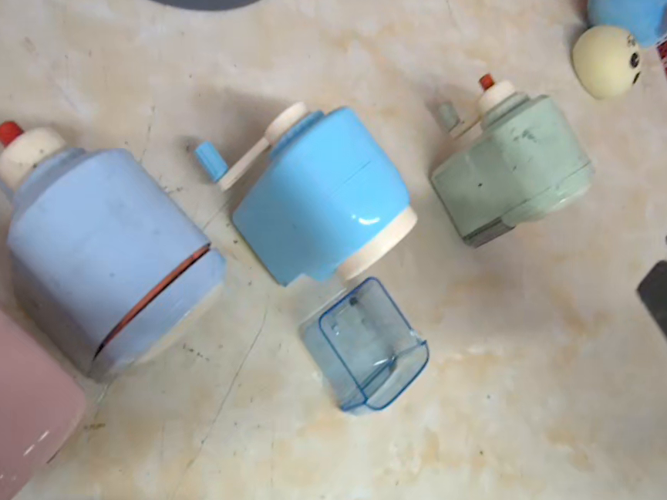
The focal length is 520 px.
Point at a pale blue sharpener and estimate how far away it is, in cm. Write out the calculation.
Position in the image: (325, 211)
Opposite edges: (272, 122), (359, 273)
Apparent size = sqrt((359 - 272)^2 + (273 - 122)^2) = 174 px
Real size: about 8.1 cm
Depth = focal length * real size / apparent size = 520 * 8.1 / 174 = 24.2 cm
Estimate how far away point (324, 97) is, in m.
0.358
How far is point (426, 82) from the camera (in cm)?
41.5
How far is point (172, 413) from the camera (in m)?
0.252
